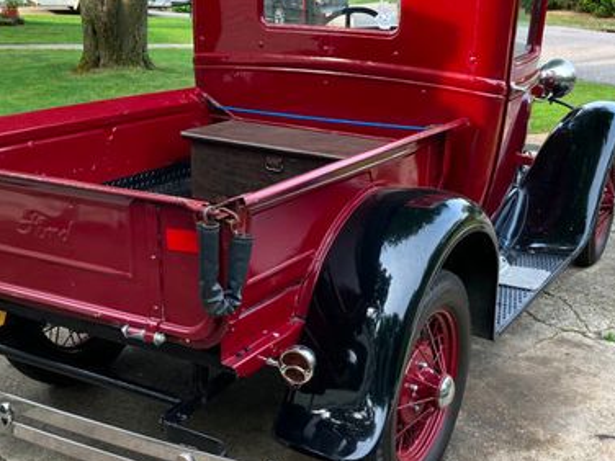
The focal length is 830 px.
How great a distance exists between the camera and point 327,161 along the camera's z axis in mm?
3220

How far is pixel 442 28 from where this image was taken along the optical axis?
3.64m

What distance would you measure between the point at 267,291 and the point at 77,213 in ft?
1.92

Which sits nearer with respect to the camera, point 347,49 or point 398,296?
point 398,296

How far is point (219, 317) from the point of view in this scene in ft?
7.24

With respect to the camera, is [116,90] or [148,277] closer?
[148,277]

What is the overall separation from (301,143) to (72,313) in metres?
1.31

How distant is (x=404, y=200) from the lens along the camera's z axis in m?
2.85

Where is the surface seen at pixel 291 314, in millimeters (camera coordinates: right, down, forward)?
(-48, 262, 2595)

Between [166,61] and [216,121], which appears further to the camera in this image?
[166,61]

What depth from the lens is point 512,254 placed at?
14.4ft

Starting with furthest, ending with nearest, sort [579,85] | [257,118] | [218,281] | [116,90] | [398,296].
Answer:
[579,85]
[116,90]
[257,118]
[398,296]
[218,281]

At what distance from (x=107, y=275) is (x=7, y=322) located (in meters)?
0.92

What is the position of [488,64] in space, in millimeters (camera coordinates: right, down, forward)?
(782, -717, 3593)

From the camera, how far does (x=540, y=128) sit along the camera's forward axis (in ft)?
28.5

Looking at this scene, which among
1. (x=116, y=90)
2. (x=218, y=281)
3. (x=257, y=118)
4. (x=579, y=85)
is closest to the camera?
(x=218, y=281)

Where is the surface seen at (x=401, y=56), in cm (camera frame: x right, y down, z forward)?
(42, -78, 375)

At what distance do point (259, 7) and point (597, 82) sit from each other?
9.97m

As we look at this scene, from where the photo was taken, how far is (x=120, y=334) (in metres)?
2.47

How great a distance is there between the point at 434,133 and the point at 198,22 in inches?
58.6

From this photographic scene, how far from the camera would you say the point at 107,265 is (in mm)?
2414

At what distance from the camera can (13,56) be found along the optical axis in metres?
13.4

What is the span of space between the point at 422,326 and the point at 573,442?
3.22 ft
